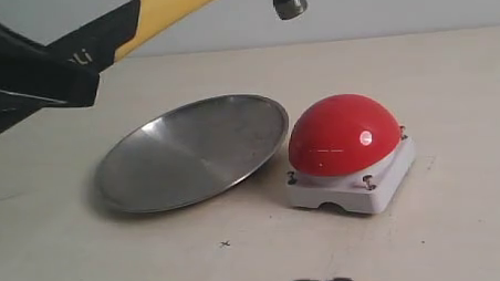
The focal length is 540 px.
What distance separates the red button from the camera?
about 41.7 centimeters
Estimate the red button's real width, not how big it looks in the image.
about 8.8 centimeters
